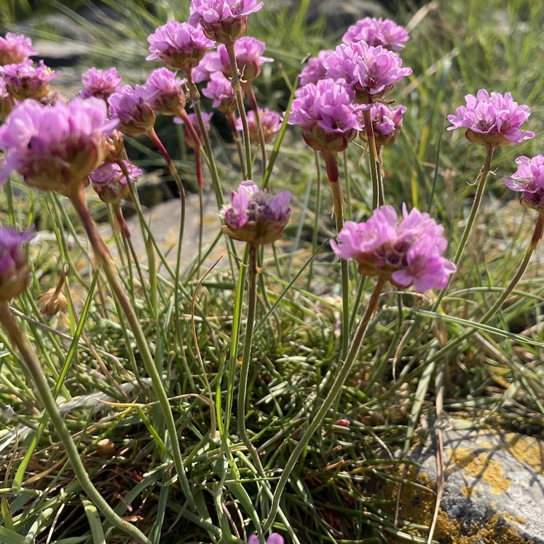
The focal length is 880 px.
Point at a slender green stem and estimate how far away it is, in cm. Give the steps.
Location: (136, 332)
Opposite edges: (79, 188), (194, 505)
Apparent span = √((194 − 79)² + (505 − 188)²) = 337 px
True span ≈ 6.7 cm
Distance = focal length × true span ÷ apparent span = 880 × 6.7 ÷ 337 = 17.5 cm
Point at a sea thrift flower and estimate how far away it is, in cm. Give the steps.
Location: (397, 248)
Opposite edges: (339, 231), (454, 266)
Apparent span = √((454 − 339)² + (266 − 231)²) = 120 px
True span ≈ 2.3 cm
Distance = focal length × true span ÷ apparent span = 880 × 2.3 ÷ 120 = 16.9 cm
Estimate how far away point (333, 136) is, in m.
0.20
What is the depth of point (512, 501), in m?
0.24
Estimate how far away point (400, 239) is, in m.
0.17
